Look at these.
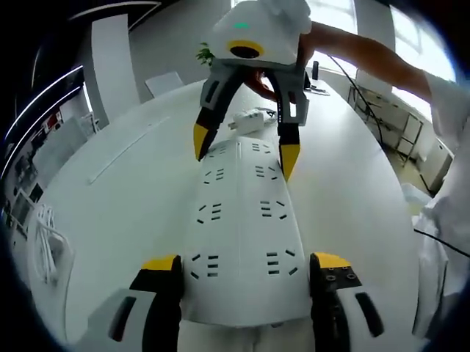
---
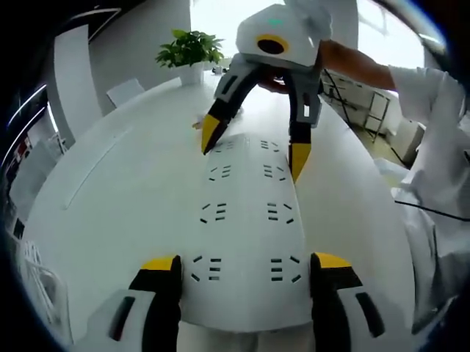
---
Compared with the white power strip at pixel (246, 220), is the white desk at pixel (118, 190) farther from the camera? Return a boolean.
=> True
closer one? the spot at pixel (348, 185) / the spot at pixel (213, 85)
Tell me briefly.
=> The spot at pixel (348, 185).
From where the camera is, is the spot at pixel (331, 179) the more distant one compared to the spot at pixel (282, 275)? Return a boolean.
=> True
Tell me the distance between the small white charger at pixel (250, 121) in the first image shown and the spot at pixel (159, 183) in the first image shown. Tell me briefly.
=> I get 7.1 in.
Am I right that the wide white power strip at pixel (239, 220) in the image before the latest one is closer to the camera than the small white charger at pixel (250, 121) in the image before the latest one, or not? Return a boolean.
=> True
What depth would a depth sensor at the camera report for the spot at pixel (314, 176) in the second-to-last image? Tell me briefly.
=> Approximately 7.3 in.
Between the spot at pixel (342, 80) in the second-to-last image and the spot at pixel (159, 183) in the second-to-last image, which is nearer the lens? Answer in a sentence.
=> The spot at pixel (159, 183) in the second-to-last image sits closer.
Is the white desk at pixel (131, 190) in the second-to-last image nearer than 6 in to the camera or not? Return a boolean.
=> False
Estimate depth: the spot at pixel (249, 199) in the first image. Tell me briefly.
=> Approximately 4.9 in.
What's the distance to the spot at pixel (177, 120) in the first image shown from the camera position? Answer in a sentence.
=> The camera is 14.7 in from the spot at pixel (177, 120) in the first image shown.
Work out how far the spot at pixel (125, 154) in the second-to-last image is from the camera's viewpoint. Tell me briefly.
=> The depth is 10.7 in.
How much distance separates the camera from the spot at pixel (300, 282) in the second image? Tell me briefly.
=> Depth: 3.1 in.
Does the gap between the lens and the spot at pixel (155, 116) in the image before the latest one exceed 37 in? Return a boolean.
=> False
